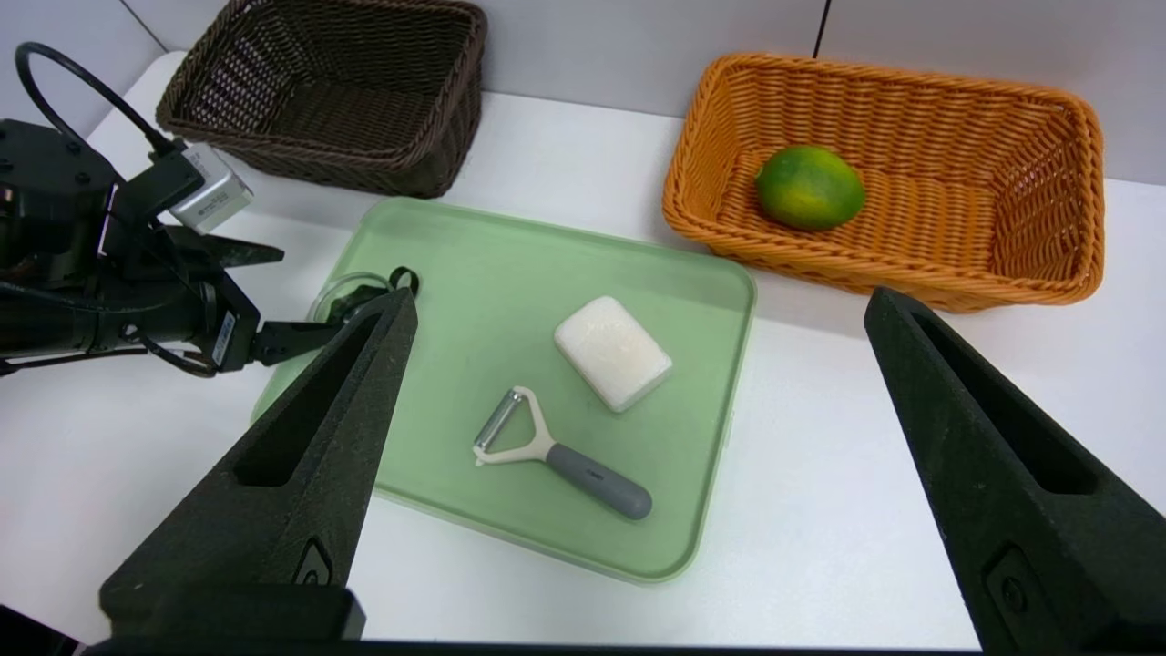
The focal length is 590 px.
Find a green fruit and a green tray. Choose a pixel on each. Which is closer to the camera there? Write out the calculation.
Green fruit: pixel (812, 192), depth ≈ 45.6 cm
Green tray: pixel (512, 271), depth ≈ 54.1 cm
Compare the depths: 45.6 < 54.1
Closer: green fruit
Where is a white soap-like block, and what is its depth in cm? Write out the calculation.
Location: (605, 343)
Opposite edges: (577, 310), (647, 392)
Apparent size = sqrt((647 - 577)^2 + (392 - 310)^2) = 108 px
Actual size ≈ 8.9 cm
Depth = focal length * actual size / apparent size = 590 * 8.9 / 108 = 48.6 cm
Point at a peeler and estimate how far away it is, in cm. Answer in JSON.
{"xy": [601, 481], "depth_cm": 42.4}
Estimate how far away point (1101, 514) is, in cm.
7.0
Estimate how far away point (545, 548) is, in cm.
41.9
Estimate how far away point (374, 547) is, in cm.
44.6
